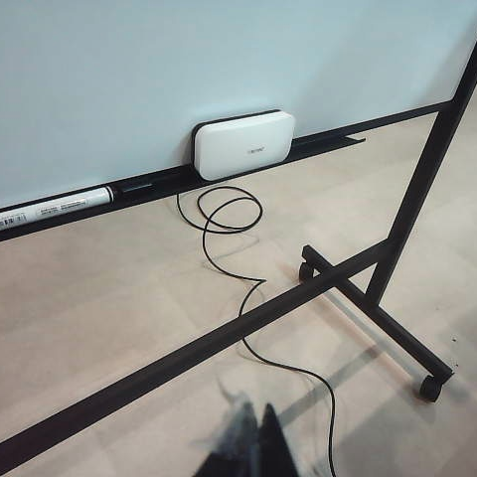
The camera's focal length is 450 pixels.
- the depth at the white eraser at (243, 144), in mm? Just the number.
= 497
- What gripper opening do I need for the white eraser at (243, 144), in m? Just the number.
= 0.062
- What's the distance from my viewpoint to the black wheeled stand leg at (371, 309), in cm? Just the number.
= 119.4
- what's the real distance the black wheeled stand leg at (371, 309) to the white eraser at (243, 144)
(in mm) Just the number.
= 795
